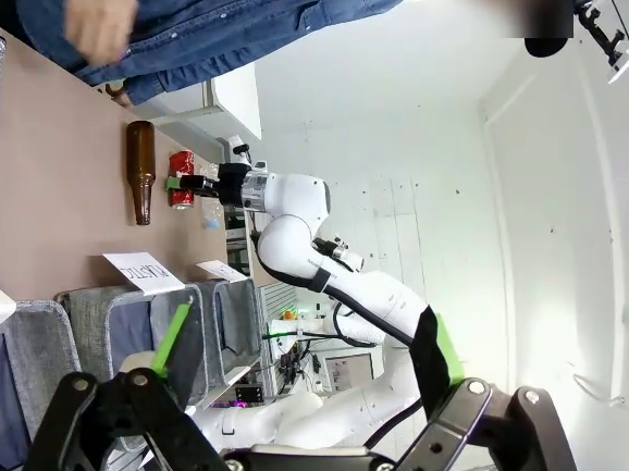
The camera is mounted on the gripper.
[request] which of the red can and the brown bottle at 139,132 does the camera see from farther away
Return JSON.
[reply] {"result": "red can"}
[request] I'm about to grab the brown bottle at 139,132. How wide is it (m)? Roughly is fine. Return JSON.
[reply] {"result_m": 0.05}
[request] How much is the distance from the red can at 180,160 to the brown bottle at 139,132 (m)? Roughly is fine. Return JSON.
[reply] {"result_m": 0.18}
